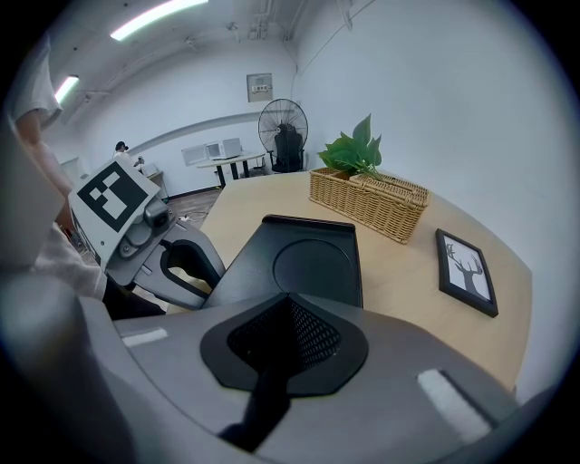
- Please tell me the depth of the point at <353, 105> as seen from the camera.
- 0.862 m
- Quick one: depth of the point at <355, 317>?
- 0.070 m
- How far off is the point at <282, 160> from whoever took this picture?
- 2.055 m
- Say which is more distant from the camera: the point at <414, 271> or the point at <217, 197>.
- the point at <217, 197>
